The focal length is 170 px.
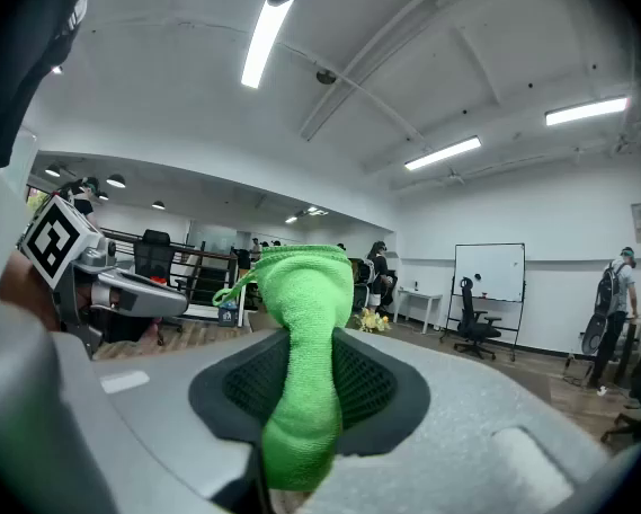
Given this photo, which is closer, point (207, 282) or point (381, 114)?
point (381, 114)

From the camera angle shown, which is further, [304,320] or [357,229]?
[357,229]

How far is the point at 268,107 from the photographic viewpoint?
2.063 metres

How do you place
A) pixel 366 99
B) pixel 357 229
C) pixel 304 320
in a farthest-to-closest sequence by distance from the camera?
pixel 357 229 → pixel 366 99 → pixel 304 320

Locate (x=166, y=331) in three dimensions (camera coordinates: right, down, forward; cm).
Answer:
(-174.3, 89.4, 145.2)

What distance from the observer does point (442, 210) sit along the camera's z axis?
10.328ft

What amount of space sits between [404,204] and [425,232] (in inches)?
37.04

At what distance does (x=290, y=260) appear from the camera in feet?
0.360

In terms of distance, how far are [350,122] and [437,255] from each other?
3072mm

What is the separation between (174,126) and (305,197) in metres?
2.449

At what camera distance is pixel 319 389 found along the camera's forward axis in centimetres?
8.5

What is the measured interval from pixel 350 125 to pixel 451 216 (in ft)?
8.713

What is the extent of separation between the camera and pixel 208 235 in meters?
6.019

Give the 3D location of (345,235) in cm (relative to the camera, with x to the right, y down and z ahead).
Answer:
(87.4, -76.9, 590.4)

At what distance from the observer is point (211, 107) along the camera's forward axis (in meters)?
1.816

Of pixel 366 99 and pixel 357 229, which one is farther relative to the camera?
pixel 357 229

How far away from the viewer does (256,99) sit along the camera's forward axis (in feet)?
6.214

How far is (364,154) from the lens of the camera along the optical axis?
121.38 inches

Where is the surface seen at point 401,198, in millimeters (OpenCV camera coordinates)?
(2131, -1488, 4071)

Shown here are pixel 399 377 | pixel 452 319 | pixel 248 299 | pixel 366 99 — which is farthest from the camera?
pixel 248 299

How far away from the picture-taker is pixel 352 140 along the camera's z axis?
271.6cm

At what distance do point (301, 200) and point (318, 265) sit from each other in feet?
9.273

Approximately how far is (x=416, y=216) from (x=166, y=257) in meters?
4.713
